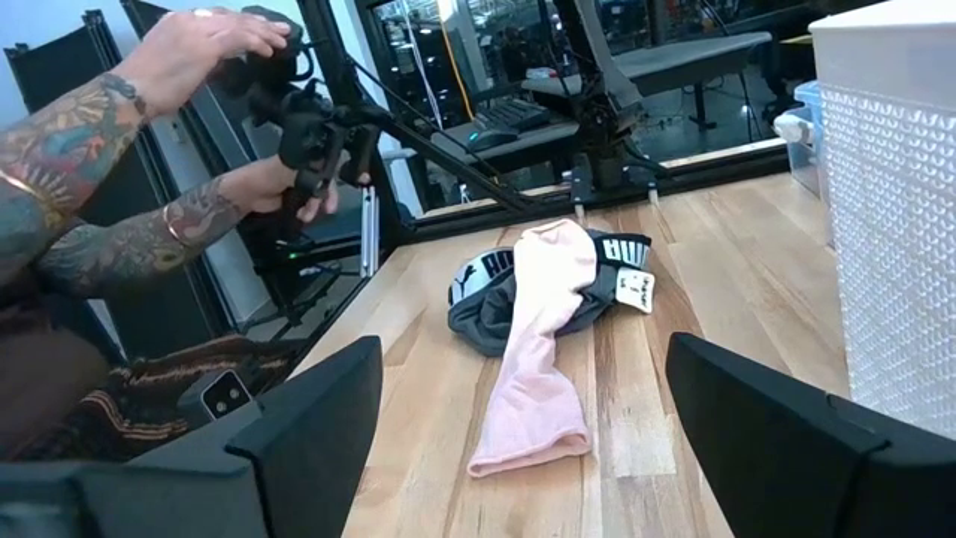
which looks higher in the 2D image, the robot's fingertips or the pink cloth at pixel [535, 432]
The robot's fingertips are higher in the 2D image.

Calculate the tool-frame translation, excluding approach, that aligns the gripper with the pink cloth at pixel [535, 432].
You'd move 2.4 cm to the right and 16.1 cm down.

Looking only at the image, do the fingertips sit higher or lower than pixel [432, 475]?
In the image, the fingertips appear higher than pixel [432, 475].

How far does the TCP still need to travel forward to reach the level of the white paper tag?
About 33.0 cm, forward only.

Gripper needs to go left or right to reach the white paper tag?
Right for the white paper tag.

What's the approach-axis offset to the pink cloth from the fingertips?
17.3 cm ahead.

